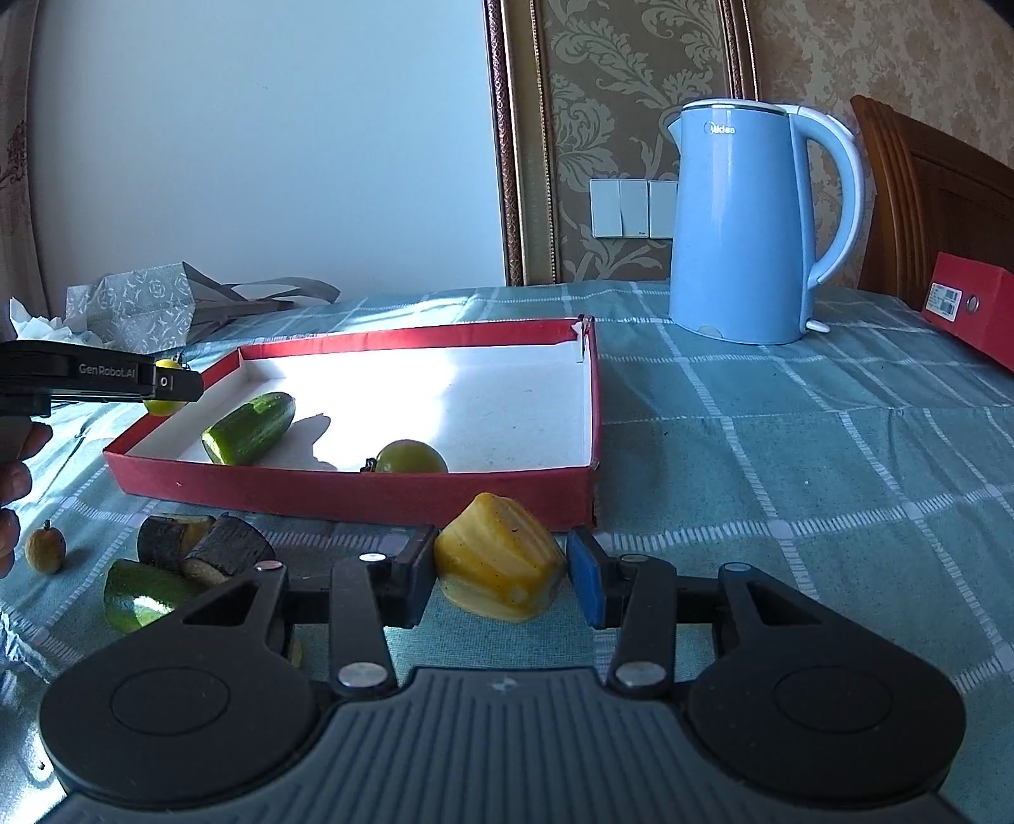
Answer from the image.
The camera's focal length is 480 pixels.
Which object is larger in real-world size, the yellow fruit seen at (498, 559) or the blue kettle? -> blue kettle
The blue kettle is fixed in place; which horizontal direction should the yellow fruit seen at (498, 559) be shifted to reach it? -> right
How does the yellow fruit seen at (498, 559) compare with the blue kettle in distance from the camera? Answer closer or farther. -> closer
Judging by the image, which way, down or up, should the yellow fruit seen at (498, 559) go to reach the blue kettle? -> up
